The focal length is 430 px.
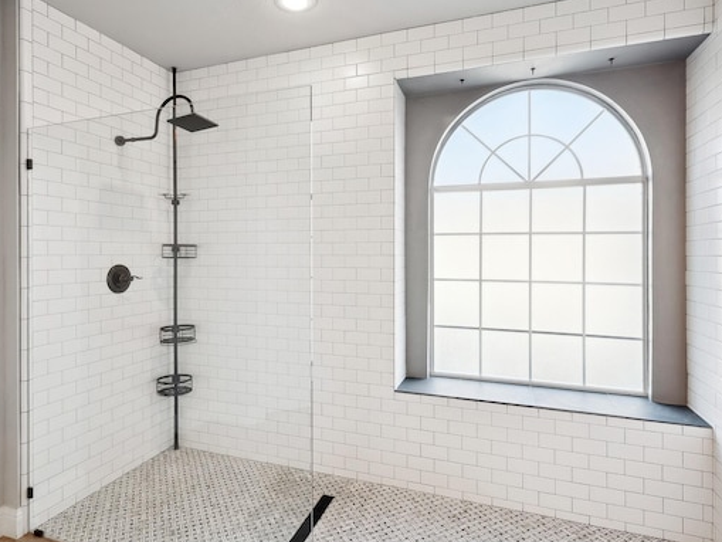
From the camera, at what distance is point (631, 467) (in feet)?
6.62

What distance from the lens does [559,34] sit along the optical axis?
2122mm

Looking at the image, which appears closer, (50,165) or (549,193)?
(50,165)

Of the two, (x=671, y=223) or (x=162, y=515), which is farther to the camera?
(x=671, y=223)

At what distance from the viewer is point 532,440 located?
2173mm

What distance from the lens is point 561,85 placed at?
7.97 feet

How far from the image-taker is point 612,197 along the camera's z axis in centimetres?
237

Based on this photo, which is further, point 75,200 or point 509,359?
point 509,359

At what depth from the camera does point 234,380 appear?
181 centimetres

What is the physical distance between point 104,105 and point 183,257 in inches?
48.6

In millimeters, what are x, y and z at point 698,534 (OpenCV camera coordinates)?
(1529, 1192, 1920)

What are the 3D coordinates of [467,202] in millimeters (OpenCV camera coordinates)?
(651, -418, 2631)

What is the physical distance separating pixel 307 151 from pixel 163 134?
667mm

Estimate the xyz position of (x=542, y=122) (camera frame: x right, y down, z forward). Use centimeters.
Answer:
(105, -85, 249)

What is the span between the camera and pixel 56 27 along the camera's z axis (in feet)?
7.12

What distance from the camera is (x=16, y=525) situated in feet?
6.51

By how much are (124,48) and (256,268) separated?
1760 mm

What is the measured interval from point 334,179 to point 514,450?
1764mm

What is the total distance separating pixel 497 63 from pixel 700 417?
199 centimetres

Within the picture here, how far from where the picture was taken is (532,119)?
2.50 m

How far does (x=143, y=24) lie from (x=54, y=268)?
4.42 feet
